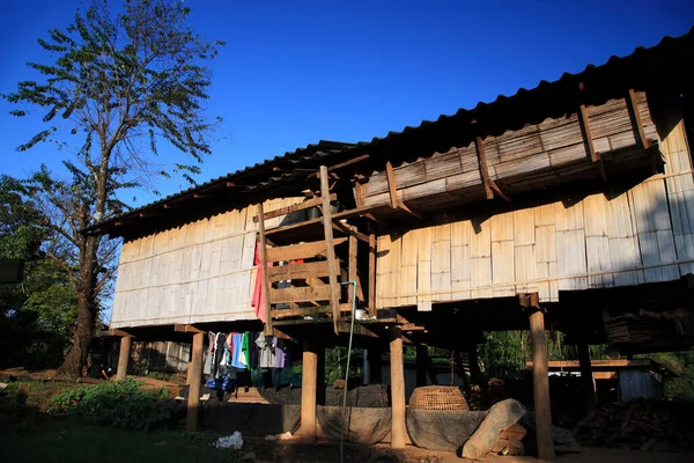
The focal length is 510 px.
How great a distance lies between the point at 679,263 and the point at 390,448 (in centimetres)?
589

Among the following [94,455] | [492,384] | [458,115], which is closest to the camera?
[94,455]

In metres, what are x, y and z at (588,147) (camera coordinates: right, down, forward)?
(3.52, -1.23, 7.46)

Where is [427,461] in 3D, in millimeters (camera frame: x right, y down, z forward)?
(1342, 3832, 8516)

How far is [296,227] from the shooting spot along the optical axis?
33.8ft

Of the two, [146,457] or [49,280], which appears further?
[49,280]

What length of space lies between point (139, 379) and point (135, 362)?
453 inches

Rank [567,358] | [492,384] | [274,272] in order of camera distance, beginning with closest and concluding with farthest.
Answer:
[274,272]
[492,384]
[567,358]

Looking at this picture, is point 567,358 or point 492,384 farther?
point 567,358

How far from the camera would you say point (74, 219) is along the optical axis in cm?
2142

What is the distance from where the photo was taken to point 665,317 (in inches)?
288

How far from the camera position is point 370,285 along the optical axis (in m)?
10.1

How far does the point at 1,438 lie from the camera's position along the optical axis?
7.62 metres

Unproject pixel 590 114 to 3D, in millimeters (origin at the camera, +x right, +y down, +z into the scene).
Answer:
(3599, -1736, 7543)

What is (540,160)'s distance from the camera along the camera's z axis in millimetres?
7871

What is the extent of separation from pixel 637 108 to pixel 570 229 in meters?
2.08

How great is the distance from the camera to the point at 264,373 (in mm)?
16766

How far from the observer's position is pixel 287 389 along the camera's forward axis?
14.4 metres

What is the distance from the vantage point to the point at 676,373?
20.4 metres

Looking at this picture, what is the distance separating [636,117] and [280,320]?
7.45 m

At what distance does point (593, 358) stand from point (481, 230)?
66.3 ft

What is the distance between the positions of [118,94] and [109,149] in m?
2.55

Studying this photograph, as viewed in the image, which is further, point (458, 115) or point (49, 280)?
point (49, 280)
